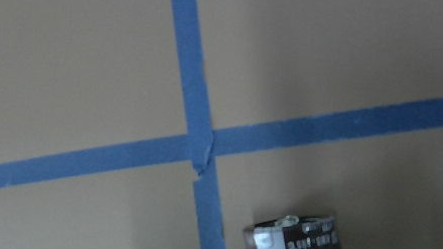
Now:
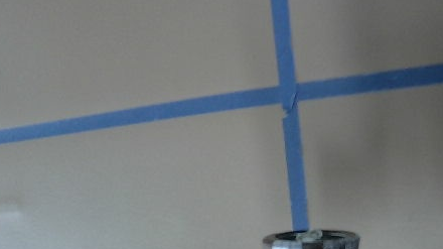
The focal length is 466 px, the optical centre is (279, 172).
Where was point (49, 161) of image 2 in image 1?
out of view
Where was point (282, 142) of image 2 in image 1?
[193, 217]
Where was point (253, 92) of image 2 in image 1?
[150, 143]
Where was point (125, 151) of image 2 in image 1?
out of view
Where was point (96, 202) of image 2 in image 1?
out of view
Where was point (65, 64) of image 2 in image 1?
out of view
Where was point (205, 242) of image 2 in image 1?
out of view
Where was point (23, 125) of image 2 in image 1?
out of view
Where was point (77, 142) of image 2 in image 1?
out of view
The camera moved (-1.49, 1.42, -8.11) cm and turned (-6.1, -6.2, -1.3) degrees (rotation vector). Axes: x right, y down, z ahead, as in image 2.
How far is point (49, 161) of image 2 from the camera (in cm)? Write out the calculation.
Same point in image 1: out of view, so can't triangulate
Estimated depth: about 31.0 cm
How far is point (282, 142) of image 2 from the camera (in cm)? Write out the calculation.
Same point in image 1: (193, 217)
Lens distortion: small
With the camera's turn undone = (193, 217) rotated by (6.1, 6.2, 1.3) degrees = (244, 166)
Parallax in x = 244 - 282 = -38 px
Pixels from centre = 244 - 279 = -35 px
Depth = (focal length * move right - pixels from centre * move ahead) / parallax = (466 * (-1.49) - (-35) * (-8.11)) / (-38) = (-694.34 - 283.85) / (-38) = -978.19 / (-38) = 25.7 cm
